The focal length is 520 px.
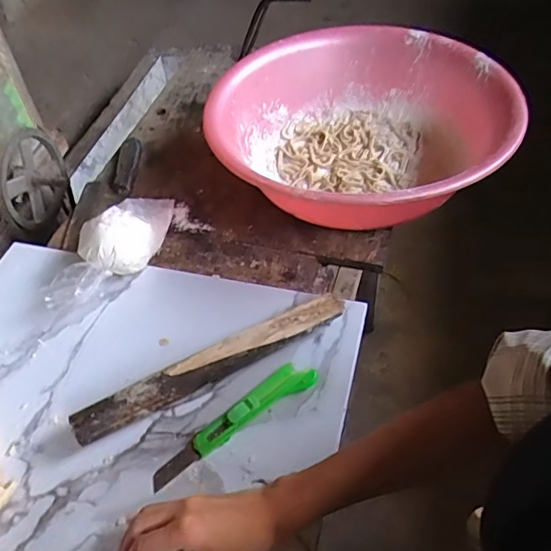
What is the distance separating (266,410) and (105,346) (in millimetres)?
214

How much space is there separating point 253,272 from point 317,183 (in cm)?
17.7

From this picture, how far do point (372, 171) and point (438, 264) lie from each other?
1.172 meters

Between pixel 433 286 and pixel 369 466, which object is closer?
pixel 369 466

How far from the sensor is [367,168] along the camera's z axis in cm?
75.4

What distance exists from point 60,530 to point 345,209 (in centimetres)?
43.7

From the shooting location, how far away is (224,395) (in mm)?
551

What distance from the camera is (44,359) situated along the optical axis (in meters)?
0.594

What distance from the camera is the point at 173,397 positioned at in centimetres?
52.6

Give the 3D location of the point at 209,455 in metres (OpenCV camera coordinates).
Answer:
(-0.065, 0.177, 0.506)

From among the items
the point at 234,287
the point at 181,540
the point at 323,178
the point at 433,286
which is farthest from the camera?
the point at 433,286

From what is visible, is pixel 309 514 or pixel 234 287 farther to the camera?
pixel 234 287

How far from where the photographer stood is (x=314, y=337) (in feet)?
1.921

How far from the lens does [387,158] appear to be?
0.777 m

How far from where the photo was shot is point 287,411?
529mm

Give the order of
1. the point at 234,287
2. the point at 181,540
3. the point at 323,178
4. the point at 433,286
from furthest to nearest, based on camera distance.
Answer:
the point at 433,286
the point at 323,178
the point at 234,287
the point at 181,540

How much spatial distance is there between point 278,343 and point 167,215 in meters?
0.284

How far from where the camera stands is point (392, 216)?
2.024 ft

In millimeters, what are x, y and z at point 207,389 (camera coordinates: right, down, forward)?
(-72, 122, 551)

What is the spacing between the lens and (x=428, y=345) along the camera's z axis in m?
1.535

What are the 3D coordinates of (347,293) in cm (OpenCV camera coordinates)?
(15.3, 3.9, 109.2)

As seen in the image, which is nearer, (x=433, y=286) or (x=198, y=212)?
(x=198, y=212)

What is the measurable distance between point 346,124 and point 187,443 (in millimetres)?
563
